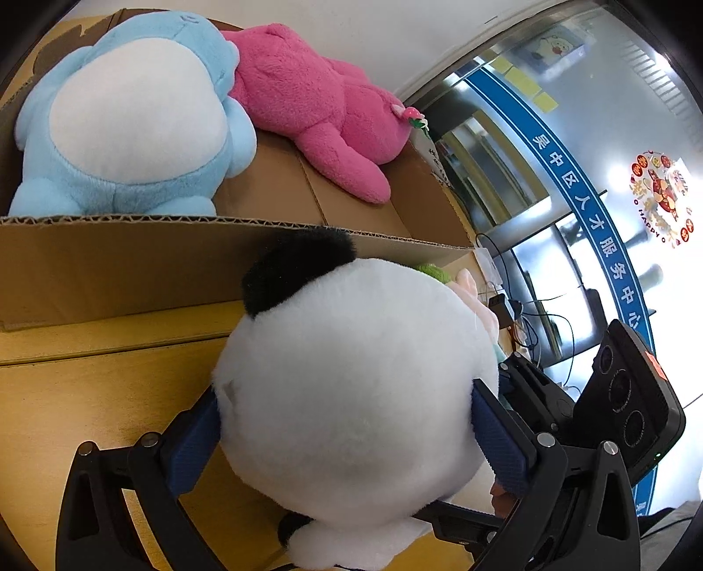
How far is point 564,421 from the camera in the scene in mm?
120

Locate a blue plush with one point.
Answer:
(132, 119)

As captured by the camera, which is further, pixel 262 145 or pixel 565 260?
pixel 565 260

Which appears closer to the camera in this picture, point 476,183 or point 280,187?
point 280,187

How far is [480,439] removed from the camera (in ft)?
0.284

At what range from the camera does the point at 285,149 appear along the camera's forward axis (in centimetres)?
29.4

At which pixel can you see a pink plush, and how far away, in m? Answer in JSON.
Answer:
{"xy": [317, 106], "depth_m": 0.237}

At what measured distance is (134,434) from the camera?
108 millimetres

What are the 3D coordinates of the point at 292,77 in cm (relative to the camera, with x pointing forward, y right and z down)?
(20.1, -5.6, -23.0)

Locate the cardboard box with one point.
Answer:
(132, 259)

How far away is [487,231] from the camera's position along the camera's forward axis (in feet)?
2.656

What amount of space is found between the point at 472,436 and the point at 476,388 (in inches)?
0.88

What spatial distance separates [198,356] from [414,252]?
0.621ft

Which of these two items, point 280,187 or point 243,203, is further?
point 280,187

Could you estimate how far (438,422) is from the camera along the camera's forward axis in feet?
0.286

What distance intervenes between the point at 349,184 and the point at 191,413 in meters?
0.304

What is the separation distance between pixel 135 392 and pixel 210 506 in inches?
3.34

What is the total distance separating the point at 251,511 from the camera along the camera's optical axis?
0.131 metres

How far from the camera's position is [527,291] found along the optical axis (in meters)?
0.730

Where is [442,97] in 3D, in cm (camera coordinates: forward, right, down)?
(81.5, 38.6, -83.5)

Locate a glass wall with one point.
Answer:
(549,264)
